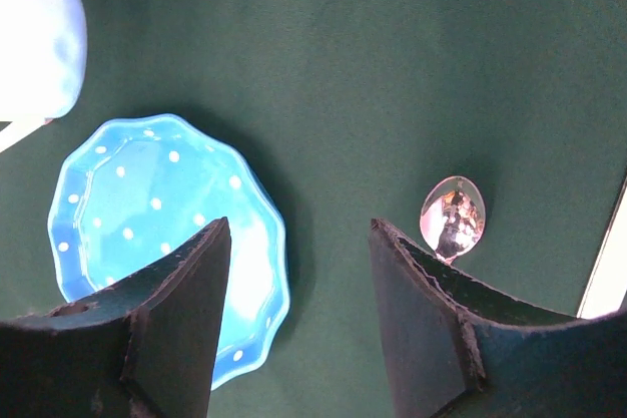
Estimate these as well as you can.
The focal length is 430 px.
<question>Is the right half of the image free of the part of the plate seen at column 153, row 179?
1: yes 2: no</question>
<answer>1: yes</answer>
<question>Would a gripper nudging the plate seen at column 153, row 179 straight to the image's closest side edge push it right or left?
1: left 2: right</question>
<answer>1: left</answer>
